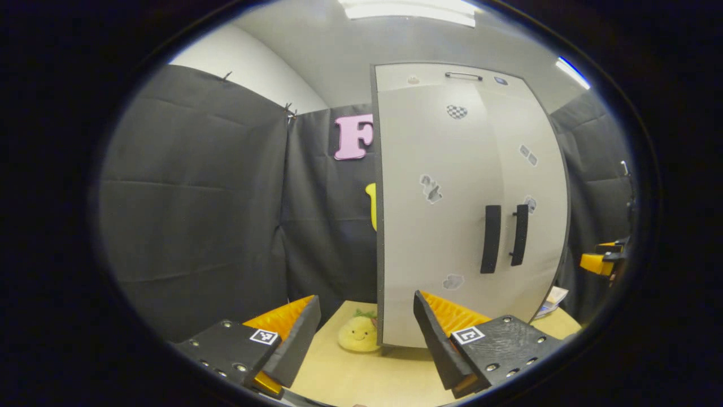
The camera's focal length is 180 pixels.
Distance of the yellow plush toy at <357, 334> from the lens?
19.4 in
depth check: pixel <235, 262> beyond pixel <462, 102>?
Yes
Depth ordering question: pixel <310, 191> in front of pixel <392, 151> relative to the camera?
No
